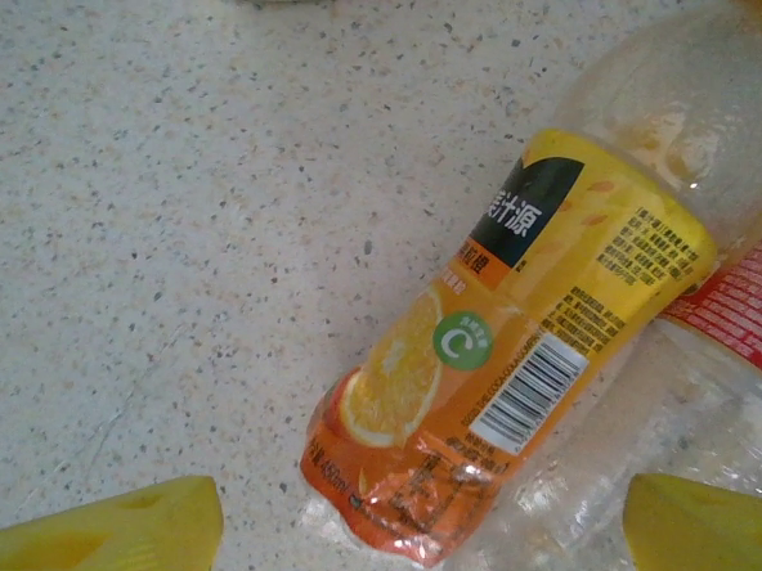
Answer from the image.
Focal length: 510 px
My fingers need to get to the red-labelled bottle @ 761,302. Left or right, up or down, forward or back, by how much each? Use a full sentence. I can touch the red-labelled bottle @ 761,302 with my fingertips by moving 0.085 m to the right, 0.019 m up and 0.045 m forward.
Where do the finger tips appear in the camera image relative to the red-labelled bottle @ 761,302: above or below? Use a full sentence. The finger tips appear below the red-labelled bottle @ 761,302 in the camera image.
